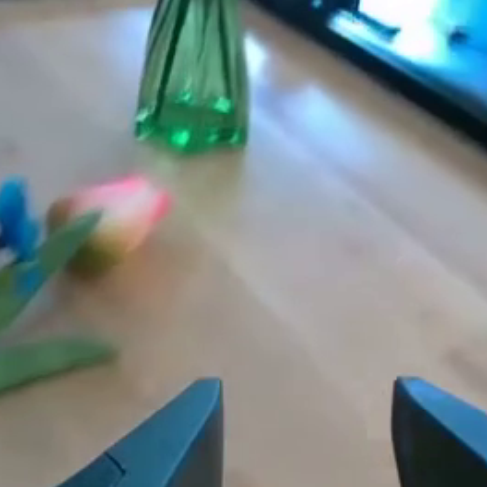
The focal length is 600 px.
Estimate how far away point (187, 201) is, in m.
0.276
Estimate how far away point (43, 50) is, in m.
0.368
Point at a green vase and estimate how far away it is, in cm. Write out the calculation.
Location: (194, 89)
Endpoints: (146, 59), (244, 59)
Size in pixels = 244 - 146 = 98 px
Physical size: about 4.8 cm
Depth = focal length * physical size / size in pixels = 600 * 4.8 / 98 = 29.4 cm
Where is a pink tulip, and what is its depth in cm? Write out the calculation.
Location: (131, 203)
Endpoints: (97, 184), (130, 252)
Size in pixels = sqrt((130 - 97)^2 + (252 - 184)^2) = 76 px
Physical size: about 2.8 cm
Depth = focal length * physical size / size in pixels = 600 * 2.8 / 76 = 22.1 cm
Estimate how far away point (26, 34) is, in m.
0.382
